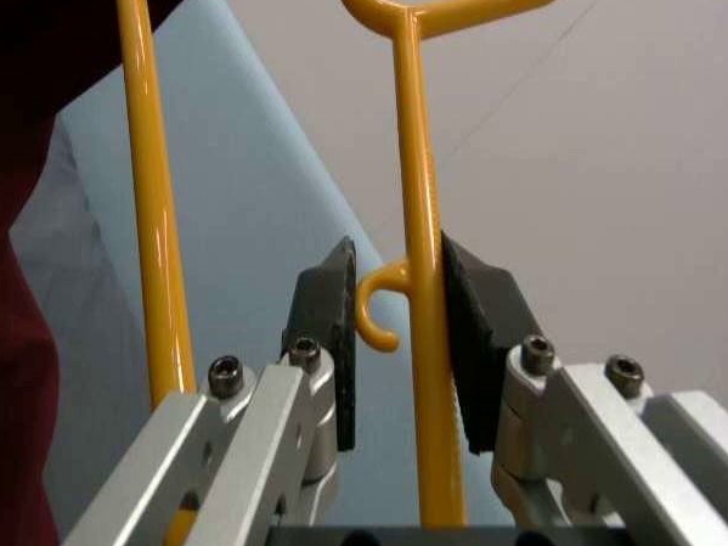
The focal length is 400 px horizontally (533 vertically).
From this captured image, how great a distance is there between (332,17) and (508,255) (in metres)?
0.52

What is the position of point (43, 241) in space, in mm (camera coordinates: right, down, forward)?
(-399, -29, 482)

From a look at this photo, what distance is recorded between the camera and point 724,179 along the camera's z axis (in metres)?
0.68

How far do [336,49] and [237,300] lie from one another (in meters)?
0.46

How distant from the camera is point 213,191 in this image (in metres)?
0.67

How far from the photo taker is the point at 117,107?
0.73 meters

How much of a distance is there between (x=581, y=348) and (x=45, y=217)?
0.83 m

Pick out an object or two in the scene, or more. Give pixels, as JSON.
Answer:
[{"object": "hanger", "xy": [423, 161]}]

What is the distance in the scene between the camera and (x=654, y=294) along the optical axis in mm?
673

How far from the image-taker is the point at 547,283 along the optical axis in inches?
27.96

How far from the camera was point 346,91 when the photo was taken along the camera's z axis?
0.82m

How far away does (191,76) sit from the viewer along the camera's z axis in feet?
2.38

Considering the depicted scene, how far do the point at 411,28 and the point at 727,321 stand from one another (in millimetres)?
763

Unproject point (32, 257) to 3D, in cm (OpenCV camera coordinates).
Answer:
(-38.6, -1.4, 45.1)

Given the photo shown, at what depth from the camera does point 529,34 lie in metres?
0.77
